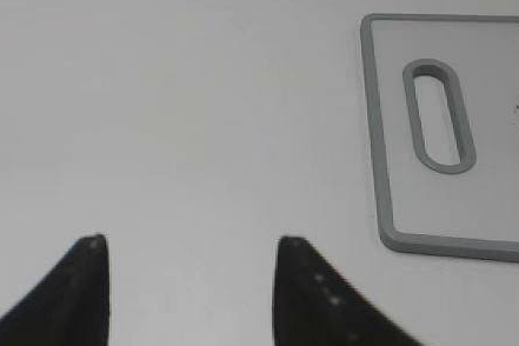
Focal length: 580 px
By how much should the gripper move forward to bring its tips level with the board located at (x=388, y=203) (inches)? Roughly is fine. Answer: 9 inches
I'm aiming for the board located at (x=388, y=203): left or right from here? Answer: right
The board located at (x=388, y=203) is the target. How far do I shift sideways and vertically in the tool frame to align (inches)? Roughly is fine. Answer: right 5 inches, then down 4 inches
